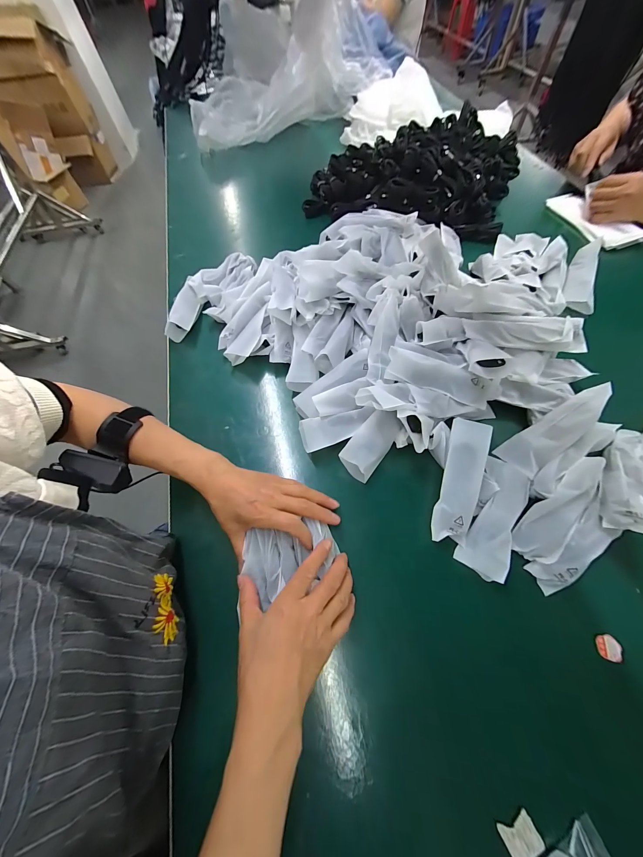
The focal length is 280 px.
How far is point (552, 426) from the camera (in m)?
0.367
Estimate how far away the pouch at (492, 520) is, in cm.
34.8
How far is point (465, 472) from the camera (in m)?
0.345
